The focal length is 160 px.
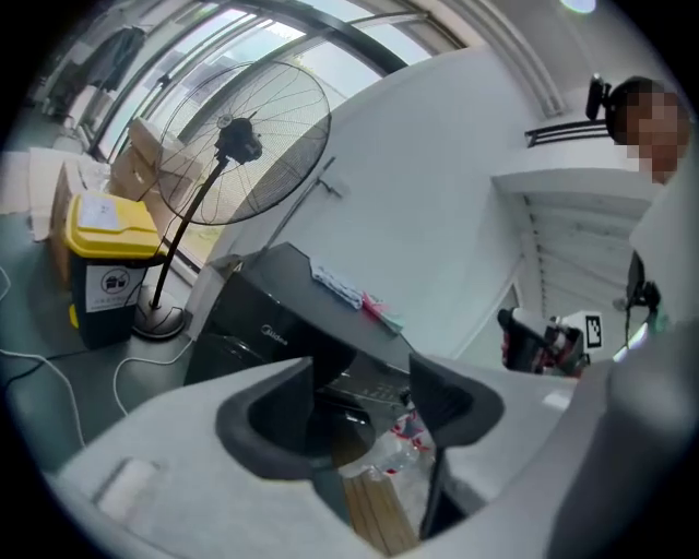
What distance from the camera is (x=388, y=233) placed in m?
1.02

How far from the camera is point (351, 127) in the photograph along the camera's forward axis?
77.1cm

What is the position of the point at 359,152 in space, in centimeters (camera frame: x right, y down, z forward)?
(2.4, -73.2, 83.1)

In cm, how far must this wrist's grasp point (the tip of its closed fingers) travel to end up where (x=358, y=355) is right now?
19.4

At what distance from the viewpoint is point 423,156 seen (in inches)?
36.22

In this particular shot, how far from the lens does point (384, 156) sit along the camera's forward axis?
87.0cm

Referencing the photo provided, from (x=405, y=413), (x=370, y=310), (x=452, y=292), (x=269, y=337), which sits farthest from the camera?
(x=452, y=292)

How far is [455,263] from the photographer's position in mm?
1252

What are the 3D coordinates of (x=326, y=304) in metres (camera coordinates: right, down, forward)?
(-0.067, 0.062, 0.365)

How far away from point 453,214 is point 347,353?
1.28 metres

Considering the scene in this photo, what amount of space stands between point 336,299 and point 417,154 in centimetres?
109.4

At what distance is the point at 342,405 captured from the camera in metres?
0.31

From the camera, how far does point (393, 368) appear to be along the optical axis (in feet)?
1.04

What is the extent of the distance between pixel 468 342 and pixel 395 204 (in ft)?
5.80

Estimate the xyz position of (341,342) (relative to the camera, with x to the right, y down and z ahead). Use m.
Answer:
(-0.025, 0.112, 0.270)

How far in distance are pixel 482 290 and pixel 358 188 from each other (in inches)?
61.70

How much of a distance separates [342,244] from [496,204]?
1507 mm

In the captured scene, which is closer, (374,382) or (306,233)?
(374,382)

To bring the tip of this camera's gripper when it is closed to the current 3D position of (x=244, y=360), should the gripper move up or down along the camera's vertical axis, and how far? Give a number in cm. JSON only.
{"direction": "down", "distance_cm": 9.0}

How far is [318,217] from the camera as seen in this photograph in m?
0.89

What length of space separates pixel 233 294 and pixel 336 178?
86.4cm

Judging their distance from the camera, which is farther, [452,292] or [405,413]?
[452,292]

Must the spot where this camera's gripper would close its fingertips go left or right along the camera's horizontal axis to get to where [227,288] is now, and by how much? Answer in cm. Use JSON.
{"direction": "left", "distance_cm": 19.7}

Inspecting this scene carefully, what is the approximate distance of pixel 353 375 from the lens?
0.29 metres

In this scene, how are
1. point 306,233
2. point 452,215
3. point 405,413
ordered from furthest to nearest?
point 452,215 > point 306,233 > point 405,413

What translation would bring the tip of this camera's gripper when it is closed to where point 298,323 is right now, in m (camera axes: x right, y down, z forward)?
(-0.097, 0.020, 0.133)

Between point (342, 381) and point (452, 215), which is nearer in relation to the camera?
point (342, 381)
